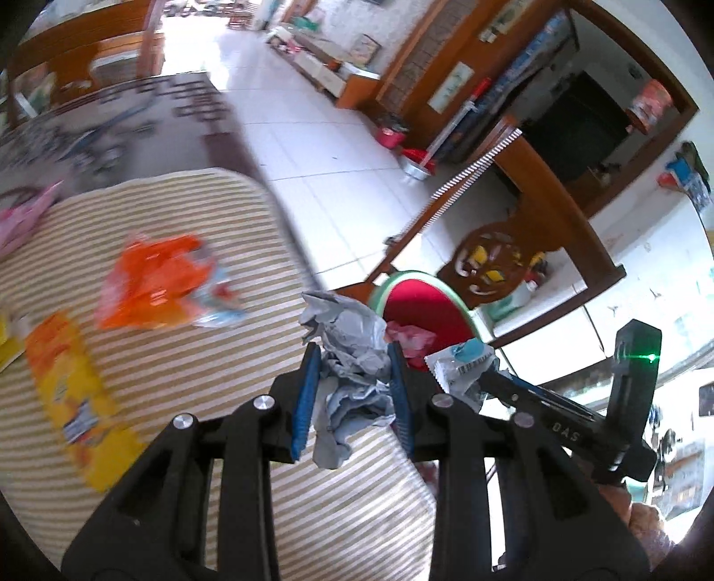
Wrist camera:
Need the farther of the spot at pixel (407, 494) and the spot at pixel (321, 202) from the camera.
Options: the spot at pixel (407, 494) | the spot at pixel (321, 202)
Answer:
the spot at pixel (321, 202)
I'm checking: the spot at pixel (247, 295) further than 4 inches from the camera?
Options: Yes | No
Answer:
Yes
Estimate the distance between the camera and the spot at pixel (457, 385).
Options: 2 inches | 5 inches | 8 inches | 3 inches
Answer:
8 inches
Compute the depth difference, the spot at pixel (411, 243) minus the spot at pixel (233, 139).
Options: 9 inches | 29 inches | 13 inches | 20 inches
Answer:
13 inches
